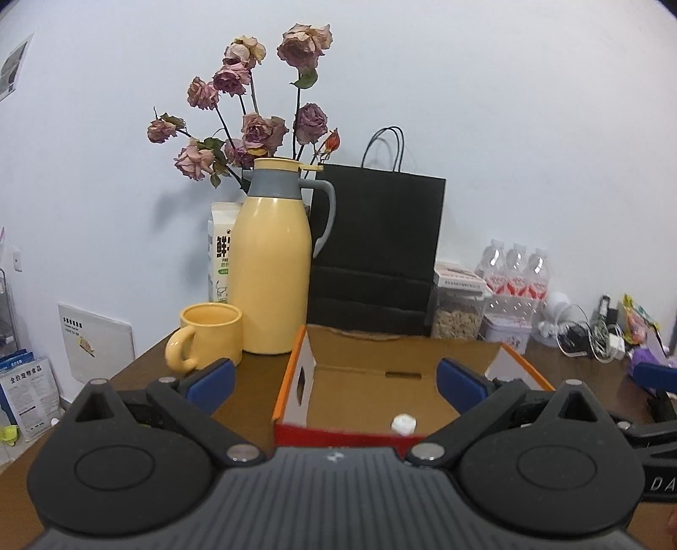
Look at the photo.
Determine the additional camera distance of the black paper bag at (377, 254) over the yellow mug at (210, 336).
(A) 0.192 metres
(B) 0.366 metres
A
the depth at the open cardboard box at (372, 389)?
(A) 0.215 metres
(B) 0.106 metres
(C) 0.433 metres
C
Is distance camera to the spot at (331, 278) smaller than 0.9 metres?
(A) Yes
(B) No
A
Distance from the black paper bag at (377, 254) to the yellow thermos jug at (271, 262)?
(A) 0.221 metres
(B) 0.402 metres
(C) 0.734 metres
A
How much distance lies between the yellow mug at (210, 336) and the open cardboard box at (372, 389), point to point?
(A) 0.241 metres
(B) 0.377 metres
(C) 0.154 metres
A
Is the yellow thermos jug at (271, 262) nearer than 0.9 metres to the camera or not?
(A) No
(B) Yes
B
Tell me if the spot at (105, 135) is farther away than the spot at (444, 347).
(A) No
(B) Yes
B
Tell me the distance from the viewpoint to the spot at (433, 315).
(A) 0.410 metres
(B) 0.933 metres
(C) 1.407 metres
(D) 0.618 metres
D
